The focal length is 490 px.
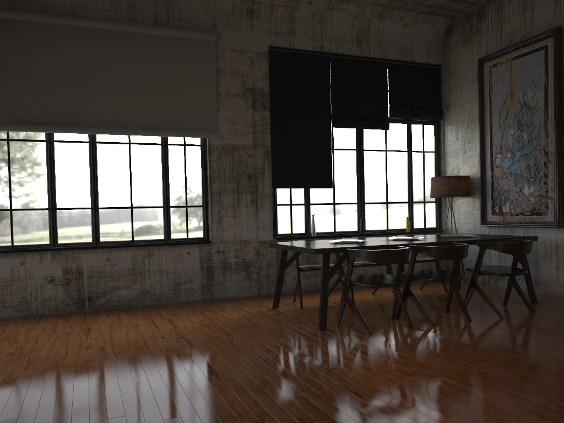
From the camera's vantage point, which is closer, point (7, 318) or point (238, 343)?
point (238, 343)

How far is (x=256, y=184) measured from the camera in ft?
28.2

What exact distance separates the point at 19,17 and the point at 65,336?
4643 mm

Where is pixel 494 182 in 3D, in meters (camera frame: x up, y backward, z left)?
(0.81, -8.85, -3.85)

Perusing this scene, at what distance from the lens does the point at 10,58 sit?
7118mm

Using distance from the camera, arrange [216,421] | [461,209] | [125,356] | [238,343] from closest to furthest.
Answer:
[216,421] < [125,356] < [238,343] < [461,209]

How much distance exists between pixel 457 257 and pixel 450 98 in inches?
198

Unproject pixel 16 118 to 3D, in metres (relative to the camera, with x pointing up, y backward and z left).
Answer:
(1.59, -7.15, 3.88)

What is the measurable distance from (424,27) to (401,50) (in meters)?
0.70

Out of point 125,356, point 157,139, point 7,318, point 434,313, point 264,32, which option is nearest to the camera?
point 125,356

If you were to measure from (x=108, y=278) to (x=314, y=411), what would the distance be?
5.16 metres

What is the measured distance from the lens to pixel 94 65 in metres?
7.54

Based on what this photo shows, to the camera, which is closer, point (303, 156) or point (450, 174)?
point (303, 156)

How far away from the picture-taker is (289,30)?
8.79 meters

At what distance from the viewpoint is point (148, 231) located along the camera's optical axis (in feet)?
26.3

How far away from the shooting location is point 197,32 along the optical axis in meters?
8.00

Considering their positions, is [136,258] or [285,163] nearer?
[136,258]

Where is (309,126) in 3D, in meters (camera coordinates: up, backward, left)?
(1.86, -8.99, -0.51)

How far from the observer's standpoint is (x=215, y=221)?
834 centimetres

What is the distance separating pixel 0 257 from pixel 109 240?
153 cm

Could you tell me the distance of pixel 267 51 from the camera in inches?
340

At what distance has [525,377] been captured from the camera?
4124mm

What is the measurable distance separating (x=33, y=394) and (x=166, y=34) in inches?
232
